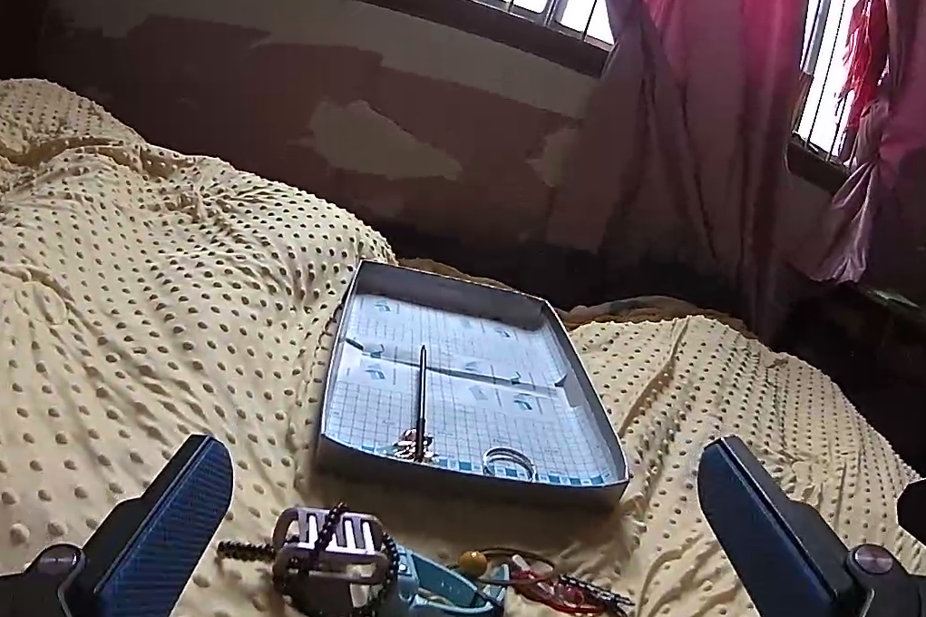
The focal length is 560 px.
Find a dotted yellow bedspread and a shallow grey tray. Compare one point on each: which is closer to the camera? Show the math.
Dotted yellow bedspread: pixel (3, 302), depth ≈ 30.2 cm
Shallow grey tray: pixel (517, 426), depth ≈ 50.3 cm
Compare the depths: 30.2 < 50.3
Answer: dotted yellow bedspread
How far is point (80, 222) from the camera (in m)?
0.465
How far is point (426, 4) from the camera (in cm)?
121.8
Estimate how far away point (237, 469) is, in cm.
33.5
